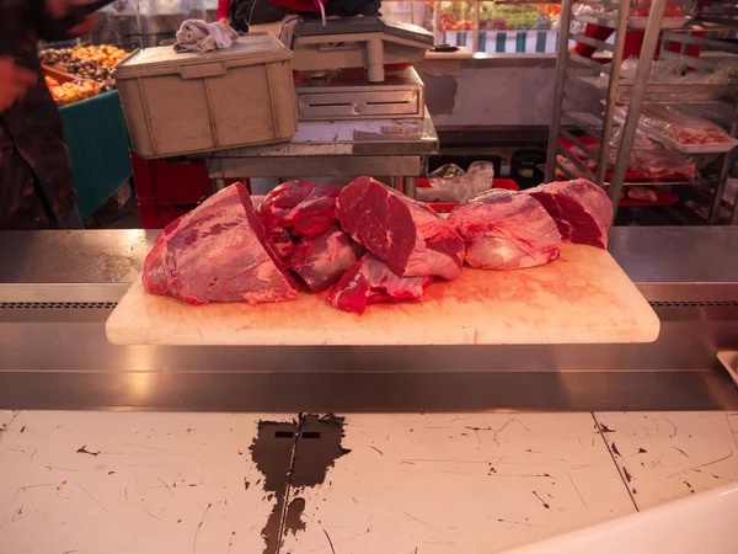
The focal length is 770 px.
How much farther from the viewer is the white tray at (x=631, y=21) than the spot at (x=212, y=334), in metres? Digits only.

1.11

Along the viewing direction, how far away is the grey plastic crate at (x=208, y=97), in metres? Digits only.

1.97

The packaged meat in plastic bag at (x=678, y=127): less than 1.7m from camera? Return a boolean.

false

